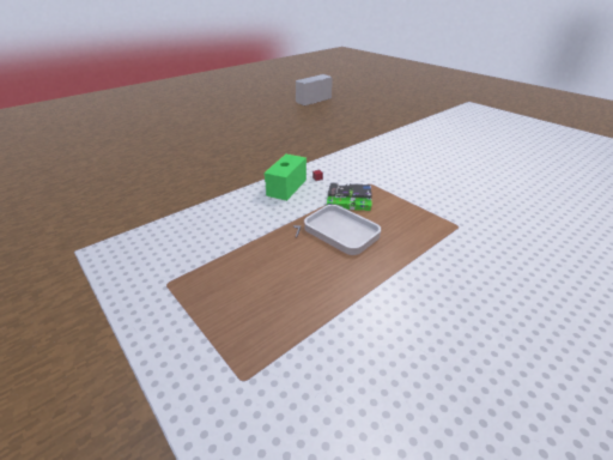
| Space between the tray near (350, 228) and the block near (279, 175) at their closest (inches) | 4 inches |
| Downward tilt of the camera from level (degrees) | 36° |
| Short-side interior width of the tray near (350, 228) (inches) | 3 inches |
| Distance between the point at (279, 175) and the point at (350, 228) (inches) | 8 inches |
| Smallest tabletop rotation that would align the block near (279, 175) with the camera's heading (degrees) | 25° |
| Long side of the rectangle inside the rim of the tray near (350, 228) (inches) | 5 inches |
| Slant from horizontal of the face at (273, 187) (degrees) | 90° |
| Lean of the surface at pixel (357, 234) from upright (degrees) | 89° |
